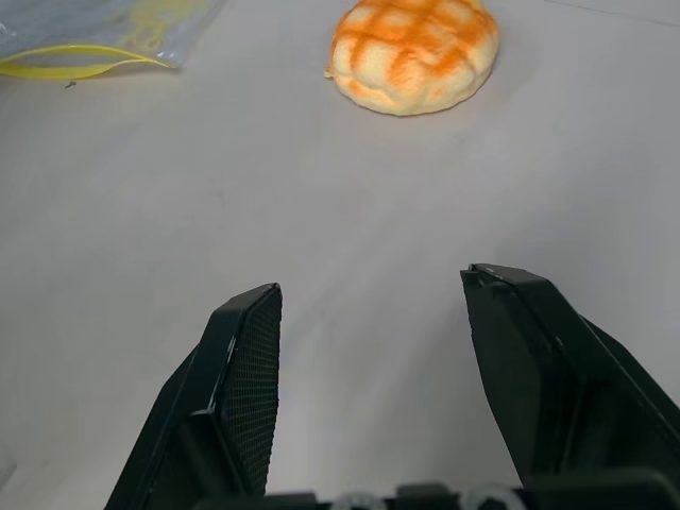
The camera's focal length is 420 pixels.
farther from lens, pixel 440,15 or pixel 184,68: pixel 184,68
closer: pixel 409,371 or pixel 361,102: pixel 409,371
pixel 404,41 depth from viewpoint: 218 mm
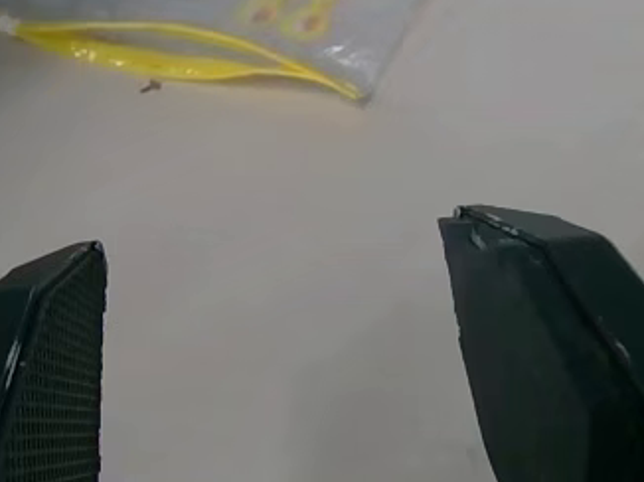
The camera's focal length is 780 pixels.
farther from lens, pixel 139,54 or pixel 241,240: pixel 139,54
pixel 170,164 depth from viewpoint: 268 mm
